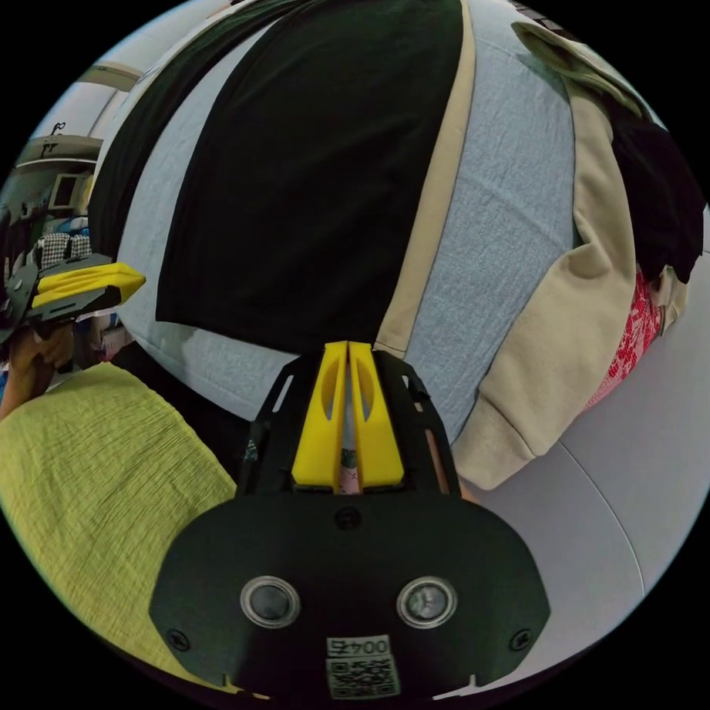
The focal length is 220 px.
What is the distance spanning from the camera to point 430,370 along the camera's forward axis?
238 millimetres

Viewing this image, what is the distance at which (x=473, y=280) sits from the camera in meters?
0.200

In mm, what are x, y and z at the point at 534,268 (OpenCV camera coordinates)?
(208, -99, 185)

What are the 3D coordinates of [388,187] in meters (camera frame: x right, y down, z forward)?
(0.033, -0.162, 0.171)

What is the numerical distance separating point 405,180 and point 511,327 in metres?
0.191

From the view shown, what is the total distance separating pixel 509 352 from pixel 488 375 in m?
0.037

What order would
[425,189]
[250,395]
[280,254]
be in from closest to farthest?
1. [425,189]
2. [280,254]
3. [250,395]

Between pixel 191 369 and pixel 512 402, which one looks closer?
pixel 512 402

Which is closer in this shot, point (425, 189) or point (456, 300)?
point (425, 189)

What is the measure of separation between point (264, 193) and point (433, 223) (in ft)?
0.586

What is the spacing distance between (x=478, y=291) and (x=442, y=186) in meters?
0.113

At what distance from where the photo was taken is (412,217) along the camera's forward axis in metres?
0.179

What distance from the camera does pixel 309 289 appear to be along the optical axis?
214mm

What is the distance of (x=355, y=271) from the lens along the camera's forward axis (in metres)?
0.203

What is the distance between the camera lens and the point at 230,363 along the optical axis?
25.9 centimetres

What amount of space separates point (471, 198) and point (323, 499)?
0.270 metres

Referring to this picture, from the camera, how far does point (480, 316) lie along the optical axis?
0.212 metres

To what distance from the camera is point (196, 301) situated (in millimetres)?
228

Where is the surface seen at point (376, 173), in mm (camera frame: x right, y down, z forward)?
(22, -179, 167)

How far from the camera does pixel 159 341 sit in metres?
0.262

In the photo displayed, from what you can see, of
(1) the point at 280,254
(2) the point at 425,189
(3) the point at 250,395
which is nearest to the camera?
(2) the point at 425,189

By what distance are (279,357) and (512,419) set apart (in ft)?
0.899
